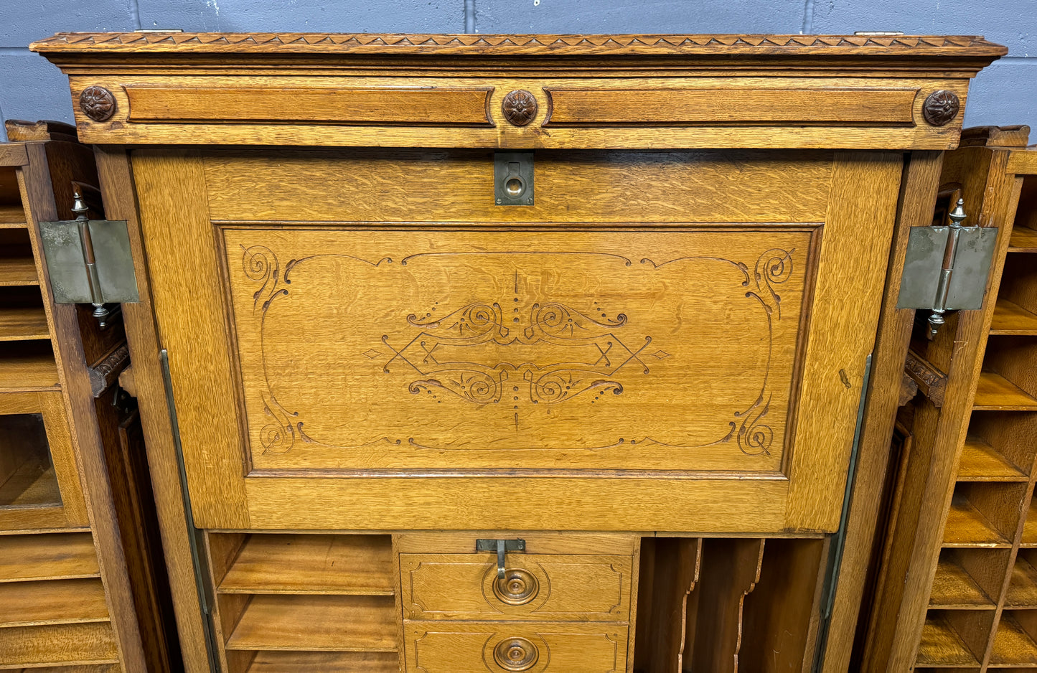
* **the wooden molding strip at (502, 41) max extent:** 0.898m
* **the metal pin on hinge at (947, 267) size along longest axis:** 0.144m
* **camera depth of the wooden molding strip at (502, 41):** 0.722m
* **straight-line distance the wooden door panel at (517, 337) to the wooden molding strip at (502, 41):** 0.296m
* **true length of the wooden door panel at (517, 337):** 0.759m
